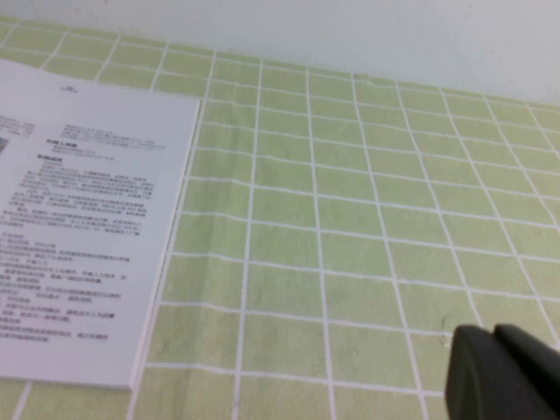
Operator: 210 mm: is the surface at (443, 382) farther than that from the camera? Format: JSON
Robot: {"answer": true}
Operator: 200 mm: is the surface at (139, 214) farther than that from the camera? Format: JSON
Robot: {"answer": true}
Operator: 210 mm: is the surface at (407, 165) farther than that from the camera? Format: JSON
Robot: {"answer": true}
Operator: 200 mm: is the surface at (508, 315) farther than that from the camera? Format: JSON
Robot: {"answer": true}
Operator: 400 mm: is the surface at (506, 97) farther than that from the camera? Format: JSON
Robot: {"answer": true}
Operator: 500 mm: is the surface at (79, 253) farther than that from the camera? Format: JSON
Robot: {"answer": false}
